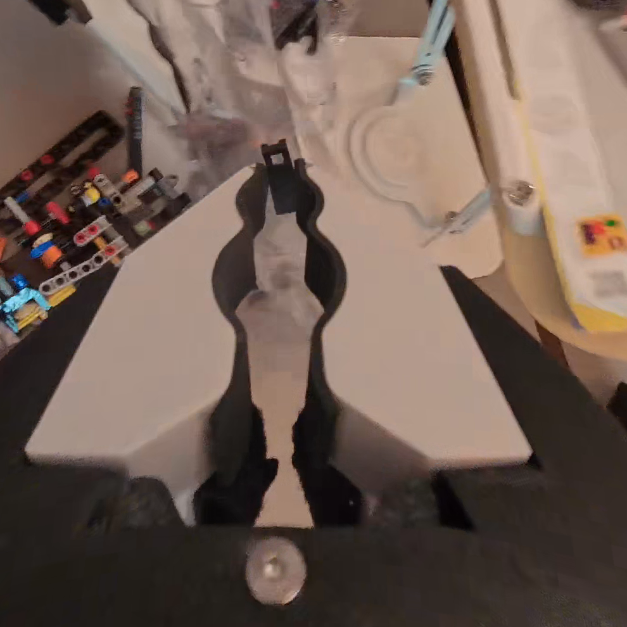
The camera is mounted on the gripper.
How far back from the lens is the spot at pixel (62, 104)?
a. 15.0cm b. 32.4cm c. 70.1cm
b. 32.4cm
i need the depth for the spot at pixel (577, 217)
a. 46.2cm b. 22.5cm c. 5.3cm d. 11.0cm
b. 22.5cm
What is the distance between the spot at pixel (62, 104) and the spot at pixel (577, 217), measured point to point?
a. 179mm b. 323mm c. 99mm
b. 323mm
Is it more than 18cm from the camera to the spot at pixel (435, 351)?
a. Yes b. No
b. No
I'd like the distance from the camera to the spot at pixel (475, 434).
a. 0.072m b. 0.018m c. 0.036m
a. 0.072m
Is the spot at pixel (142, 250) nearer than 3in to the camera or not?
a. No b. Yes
a. No
